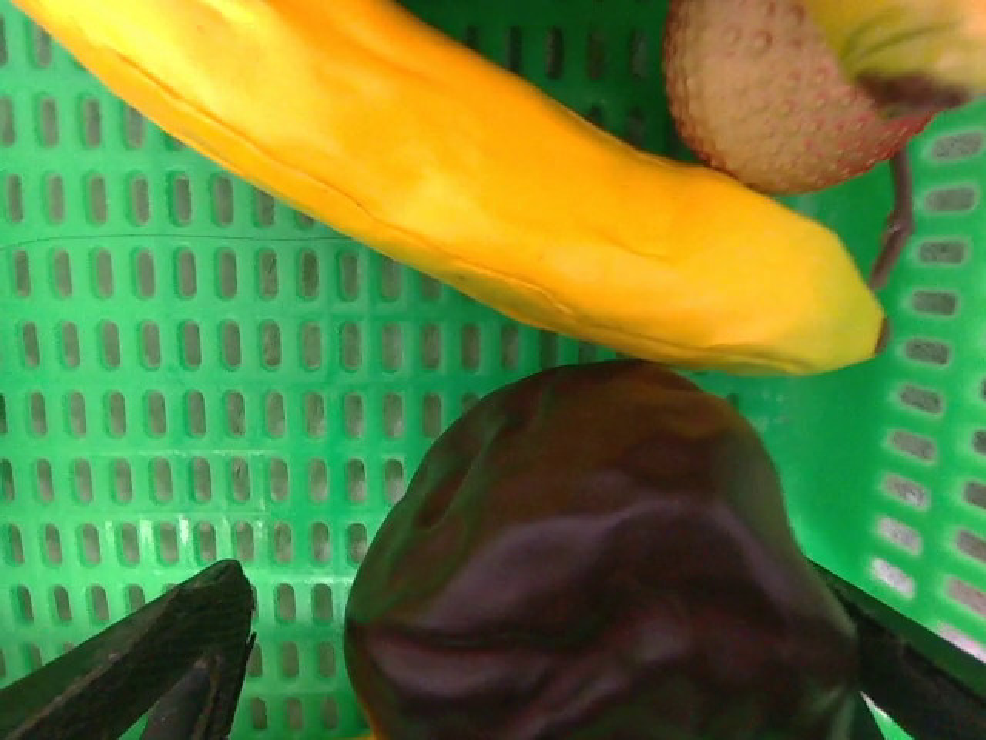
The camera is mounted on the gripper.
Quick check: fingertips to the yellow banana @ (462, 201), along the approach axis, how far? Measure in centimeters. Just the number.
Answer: 2.0
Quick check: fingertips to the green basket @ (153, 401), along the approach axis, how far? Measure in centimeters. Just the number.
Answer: 4.0
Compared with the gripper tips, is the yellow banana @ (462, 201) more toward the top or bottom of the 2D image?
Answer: top
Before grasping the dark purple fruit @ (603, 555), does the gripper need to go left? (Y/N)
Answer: N
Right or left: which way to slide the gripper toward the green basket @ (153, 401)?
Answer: left
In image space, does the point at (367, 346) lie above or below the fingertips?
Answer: above
